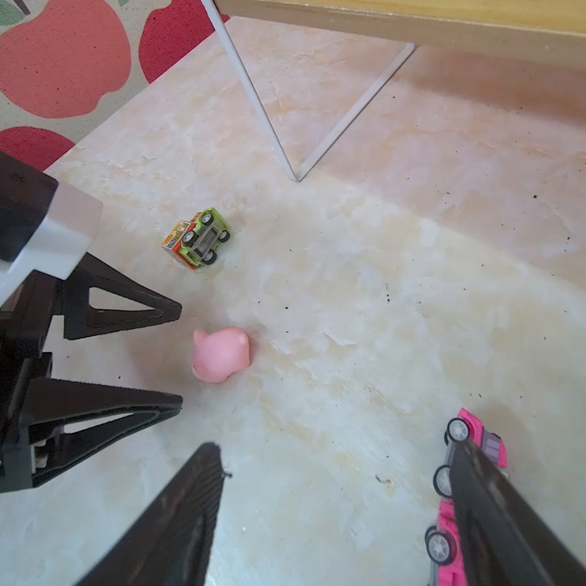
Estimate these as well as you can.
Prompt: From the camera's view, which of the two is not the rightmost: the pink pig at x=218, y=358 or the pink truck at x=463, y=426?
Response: The pink pig

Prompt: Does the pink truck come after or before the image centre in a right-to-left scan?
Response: Before

